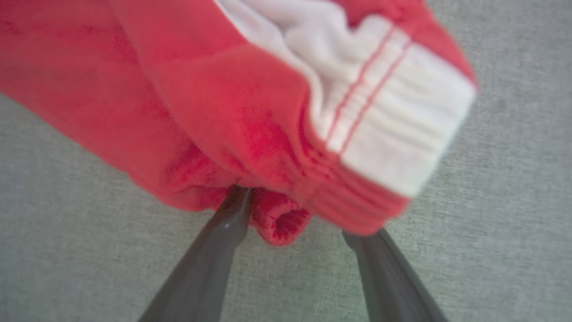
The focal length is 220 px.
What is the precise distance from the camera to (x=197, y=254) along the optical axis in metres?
0.07

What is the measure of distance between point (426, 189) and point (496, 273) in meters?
0.05

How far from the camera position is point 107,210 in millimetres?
102

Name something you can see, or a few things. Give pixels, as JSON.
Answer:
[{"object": "garment", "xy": [201, 112]}]

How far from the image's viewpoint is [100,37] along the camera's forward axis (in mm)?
94

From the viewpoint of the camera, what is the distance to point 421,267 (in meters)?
0.09

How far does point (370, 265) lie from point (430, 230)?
0.04m

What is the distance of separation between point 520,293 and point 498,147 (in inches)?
2.56

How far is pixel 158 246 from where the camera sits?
10.1cm

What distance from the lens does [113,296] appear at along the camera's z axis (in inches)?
4.05

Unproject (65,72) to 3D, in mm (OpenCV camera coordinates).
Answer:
(-101, -40, 97)

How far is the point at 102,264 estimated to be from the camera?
10.3 cm

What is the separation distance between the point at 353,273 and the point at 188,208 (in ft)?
0.25

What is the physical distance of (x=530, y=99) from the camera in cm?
9.4

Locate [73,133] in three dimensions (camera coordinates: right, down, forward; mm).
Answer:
(-98, -12, 99)
